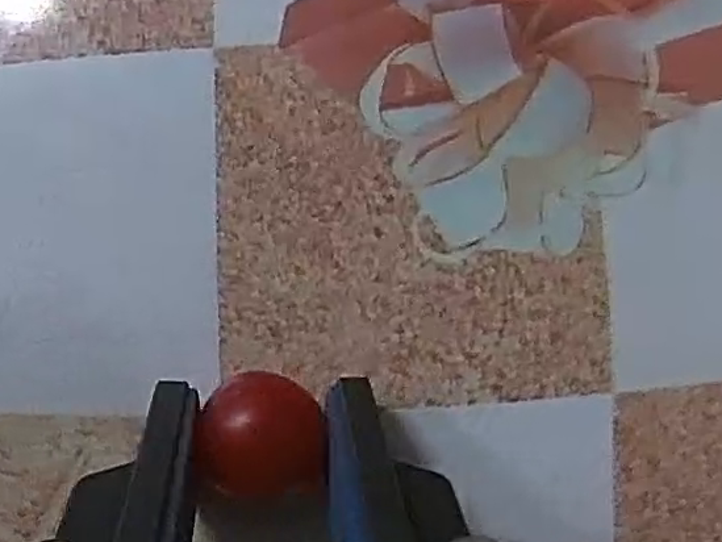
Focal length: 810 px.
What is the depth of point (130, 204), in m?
0.138
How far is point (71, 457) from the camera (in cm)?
13.0
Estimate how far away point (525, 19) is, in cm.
13.7
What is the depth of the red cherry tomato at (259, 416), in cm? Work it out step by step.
Real size ≈ 1.9 cm
Edges: (259, 371), (259, 497)
Size in pixels = 497 - 371 = 126 px
Depth = focal length * real size / size in pixels = 810 * 1.9 / 126 = 12.2 cm
